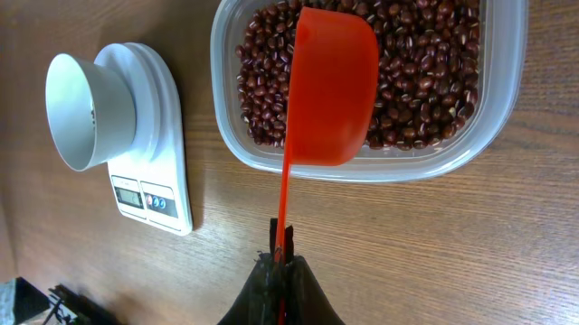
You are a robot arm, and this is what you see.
- How long is the scale located at (147, 176)? A rough figure will do.
- ~23 cm.
- Check which of the scoop located at (335, 63) and the scale located at (147, 176) is farther from the camera.
- The scale.
